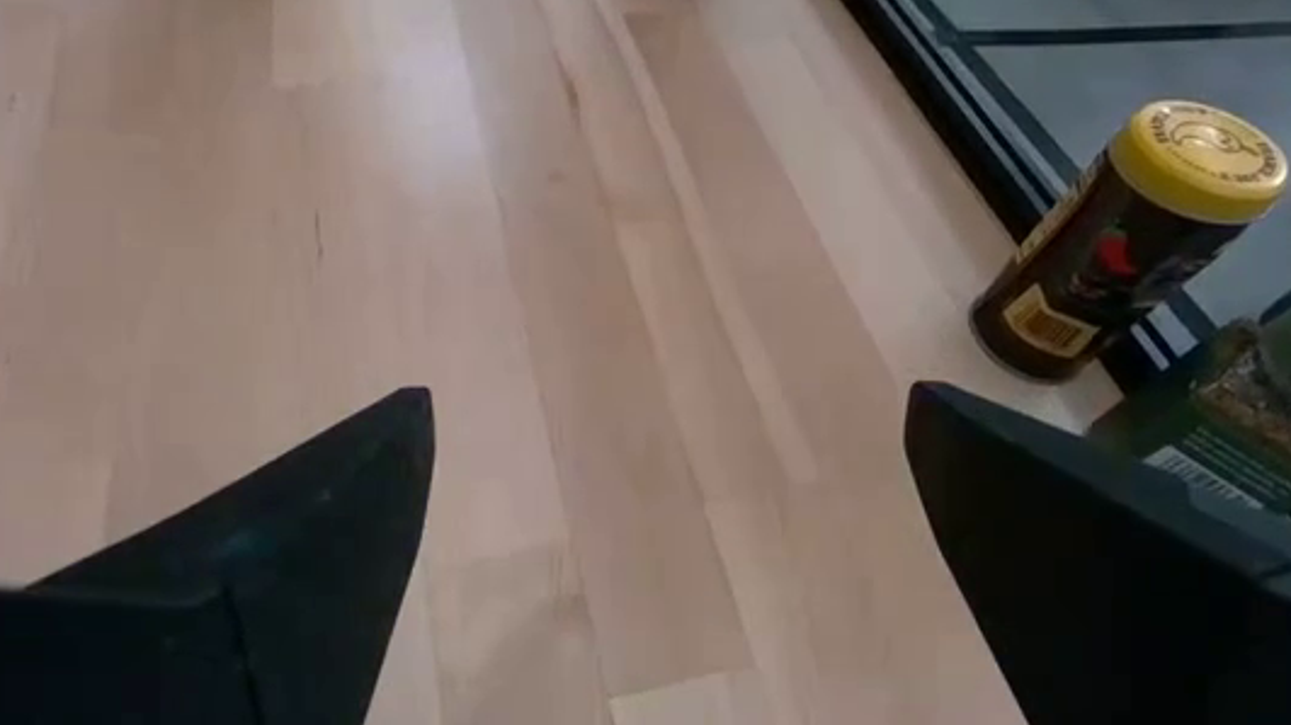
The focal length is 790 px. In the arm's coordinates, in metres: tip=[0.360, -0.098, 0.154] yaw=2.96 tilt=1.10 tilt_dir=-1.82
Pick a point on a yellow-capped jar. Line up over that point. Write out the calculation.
Yellow-capped jar: pixel (1187, 173)
Spot straight below the gripper: (544, 719)
Gap right in the image ≈ 0.188 m
Gap up in the image ≈ 0.135 m
Image right, in the arm's axes = (cos(yaw), sin(yaw)) = (cos(2.96), sin(2.96)) = (-0.984, 0.181)
Image up, in the arm's axes = (-sin(yaw), cos(yaw)) = (-0.181, -0.984)
Move = gap right × image right + gap up × image up = 0.188 × (-0.984, 0.181) + 0.135 × (-0.181, -0.984) = (-0.209, -0.099) m
New position = tip + move = (0.360, -0.098) + (-0.209, -0.099) = (0.151, -0.197) m
Length of the move = √((-0.209)² + (-0.099)²) = 0.231 m
Already lined up (within 0.02 m)? 0.231 ≥ 0.02, so no
